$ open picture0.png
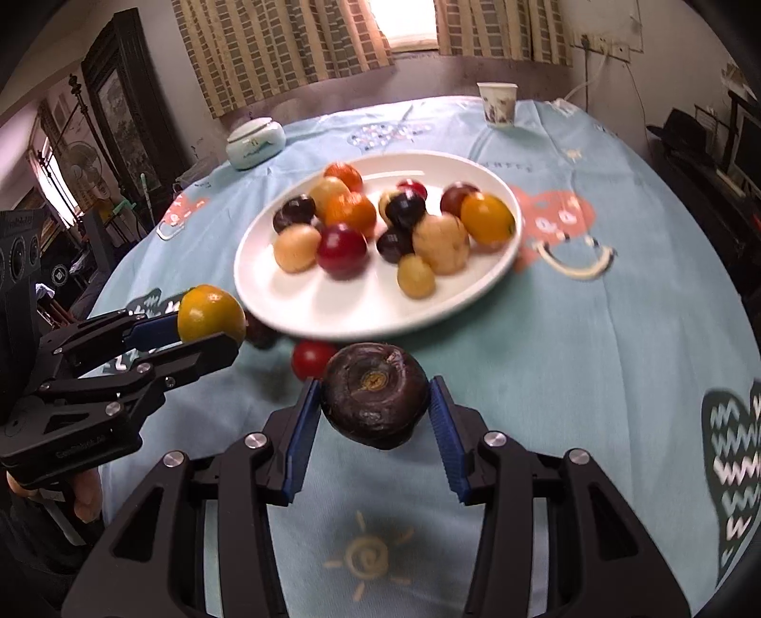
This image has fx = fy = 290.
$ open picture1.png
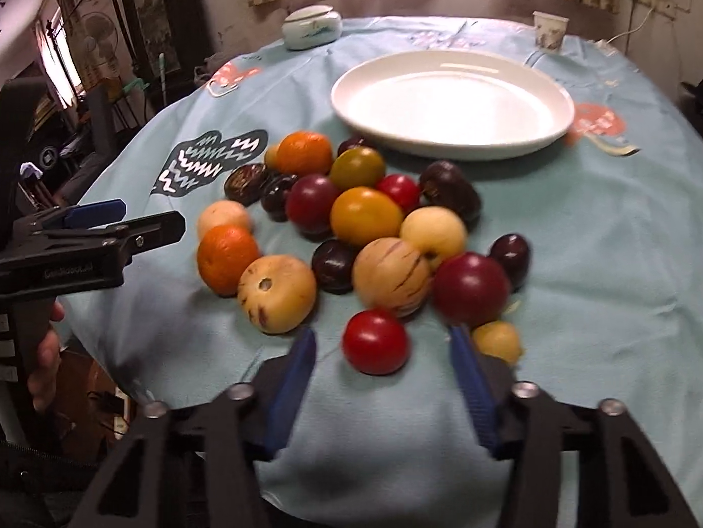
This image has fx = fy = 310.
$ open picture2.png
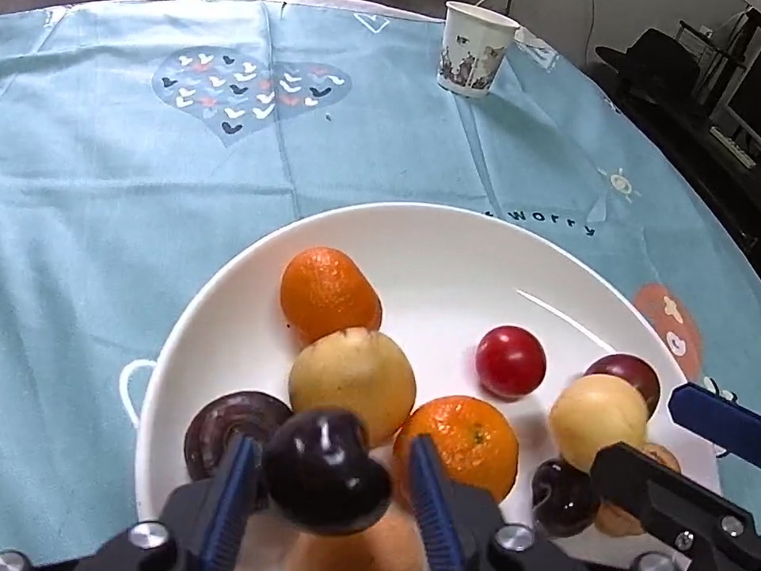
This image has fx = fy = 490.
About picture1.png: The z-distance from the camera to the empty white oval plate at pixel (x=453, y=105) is 0.304 meters.
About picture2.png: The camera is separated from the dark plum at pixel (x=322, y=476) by 0.109 meters.
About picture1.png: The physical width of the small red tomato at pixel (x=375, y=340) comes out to 0.033 meters.
